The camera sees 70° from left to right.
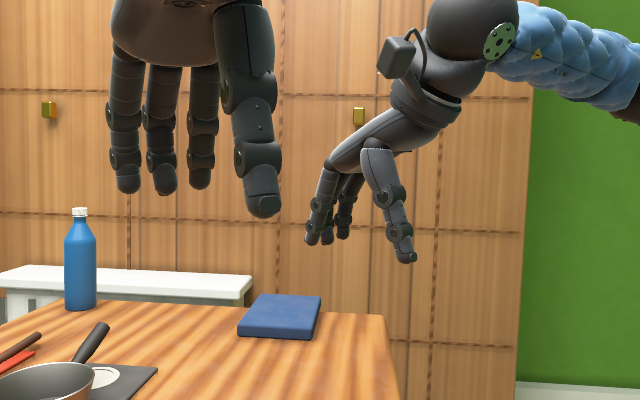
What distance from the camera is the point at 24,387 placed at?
61.2 centimetres

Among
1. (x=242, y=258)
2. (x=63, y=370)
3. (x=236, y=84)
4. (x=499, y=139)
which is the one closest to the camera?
(x=236, y=84)

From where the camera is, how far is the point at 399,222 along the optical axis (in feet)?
1.332

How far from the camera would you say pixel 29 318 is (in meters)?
0.968

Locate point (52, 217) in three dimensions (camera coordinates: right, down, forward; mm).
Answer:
(-987, 65, 1681)

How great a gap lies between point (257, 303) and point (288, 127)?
0.742 m

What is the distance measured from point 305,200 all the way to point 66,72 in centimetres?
97.5

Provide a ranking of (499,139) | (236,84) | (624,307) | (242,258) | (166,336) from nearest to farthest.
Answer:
(236,84)
(166,336)
(499,139)
(242,258)
(624,307)

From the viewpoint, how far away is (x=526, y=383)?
2028mm

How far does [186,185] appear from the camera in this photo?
163.1 cm

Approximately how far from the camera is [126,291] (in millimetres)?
1489

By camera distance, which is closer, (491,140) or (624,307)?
(491,140)

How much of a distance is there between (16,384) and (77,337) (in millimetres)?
276

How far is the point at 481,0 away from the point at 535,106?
73.43 inches

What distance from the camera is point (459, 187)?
155.4 cm

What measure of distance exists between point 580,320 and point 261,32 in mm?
2267

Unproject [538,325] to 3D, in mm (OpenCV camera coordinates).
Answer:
(988, 568, 2061)

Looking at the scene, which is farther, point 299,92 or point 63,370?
point 299,92

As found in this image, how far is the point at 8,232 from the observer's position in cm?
170.0

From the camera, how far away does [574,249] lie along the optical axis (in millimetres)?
2024

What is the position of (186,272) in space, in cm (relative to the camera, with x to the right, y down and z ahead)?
(-48.4, 26.3, 165.3)

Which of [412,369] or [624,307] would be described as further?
[624,307]

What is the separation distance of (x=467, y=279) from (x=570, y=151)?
2.854ft
